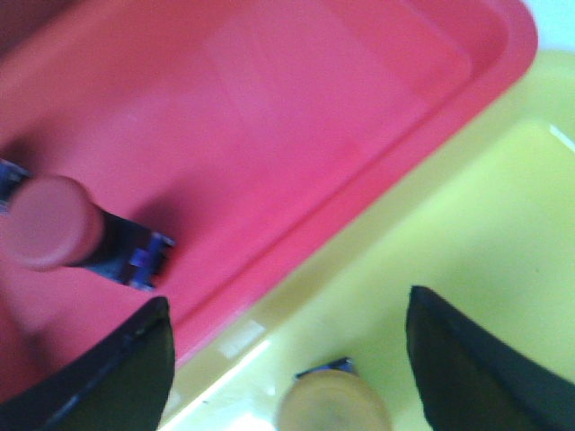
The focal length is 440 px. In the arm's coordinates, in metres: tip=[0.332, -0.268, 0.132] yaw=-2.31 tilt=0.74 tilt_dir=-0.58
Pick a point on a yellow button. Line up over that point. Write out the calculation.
Yellow button: pixel (332, 405)
Where the gripper would land: (328, 350)
Gap right in the picture ≈ 0.005 m
Gap up in the picture ≈ -0.021 m
Picture right, in the arm's axes = (cos(yaw), sin(yaw)) = (cos(-2.31), sin(-2.31)) = (-0.674, -0.739)
Picture up, in the arm's axes = (-sin(yaw), cos(yaw)) = (0.739, -0.674)
Move = gap right * picture right + gap up * picture up = 0.005 * (-0.674, -0.739) + (-0.021) * (0.739, -0.674) = (-0.019, 0.010) m
Goal = tip + move = (0.332, -0.268) + (-0.019, 0.010) = (0.313, -0.258) m
Distance to move = sqrt((-0.019)^2 + 0.010^2) = 0.021 m
Lined up to begin with (within 0.02 m)? 0.021 >= 0.02, so no
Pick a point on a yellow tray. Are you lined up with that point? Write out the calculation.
Yellow tray: pixel (485, 225)
Where the gripper would land: (328, 350)
Gap right in the picture ≈ 0.083 m
Gap up in the picture ≈ 0.058 m
Picture right, in the arm's axes = (cos(yaw), sin(yaw)) = (cos(-2.31), sin(-2.31)) = (-0.674, -0.739)
Picture up, in the arm's axes = (-sin(yaw), cos(yaw)) = (0.739, -0.674)
Move = gap right * picture right + gap up * picture up = 0.083 * (-0.674, -0.739) + 0.058 * (0.739, -0.674) = (-0.013, -0.100) m
Goal = tip + move = (0.332, -0.268) + (-0.013, -0.100) = (0.319, -0.368) m
Distance to move = sqrt((-0.013)^2 + (-0.100)^2) = 0.101 m
Lined up (within 0.02 m)? 0.101 >= 0.02, so no
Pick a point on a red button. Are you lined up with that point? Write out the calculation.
Red button: pixel (49, 224)
Where the gripper would land: (328, 350)
Gap right in the picture ≈ -0.099 m
Gap up in the picture ≈ 0.045 m
Picture right, in the arm's axes = (cos(yaw), sin(yaw)) = (cos(-2.31), sin(-2.31)) = (-0.674, -0.739)
Picture up, in the arm's axes = (-sin(yaw), cos(yaw)) = (0.739, -0.674)
Move = gap right * picture right + gap up * picture up = -0.099 * (-0.674, -0.739) + 0.045 * (0.739, -0.674) = (0.100, 0.043) m
Goal = tip + move = (0.332, -0.268) + (0.100, 0.043) = (0.432, -0.225) m
Distance to move = sqrt(0.100^2 + 0.043^2) = 0.109 m
Lined up (within 0.02 m)? 0.109 >= 0.02, so no
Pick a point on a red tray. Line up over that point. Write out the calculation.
Red tray: pixel (296, 108)
Where the gripper would land: (328, 350)
Gap right in the picture ≈ -0.010 m
Gap up in the picture ≈ 0.134 m
Picture right, in the arm's axes = (cos(yaw), sin(yaw)) = (cos(-2.31), sin(-2.31)) = (-0.674, -0.739)
Picture up, in the arm's axes = (-sin(yaw), cos(yaw)) = (0.739, -0.674)
Move = gap right * picture right + gap up * picture up = -0.010 * (-0.674, -0.739) + 0.134 * (0.739, -0.674) = (0.106, -0.083) m
Goal = tip + move = (0.332, -0.268) + (0.106, -0.083) = (0.438, -0.351) m
Distance to move = sqrt(0.106^2 + (-0.083)^2) = 0.135 m
Lined up to begin with (within 0.02 m)? 0.135 >= 0.02, so no
